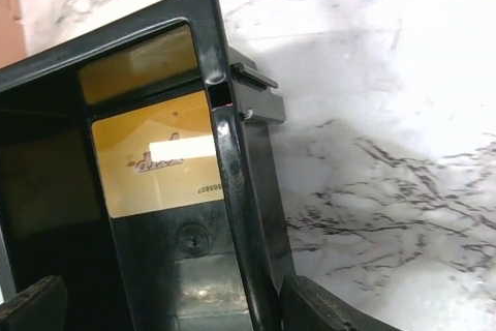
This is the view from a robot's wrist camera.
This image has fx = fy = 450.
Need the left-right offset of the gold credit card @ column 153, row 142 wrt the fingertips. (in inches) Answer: I'd say 0.5in to the left.
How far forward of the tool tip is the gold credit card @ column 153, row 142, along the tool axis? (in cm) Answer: Around 10.1cm forward.
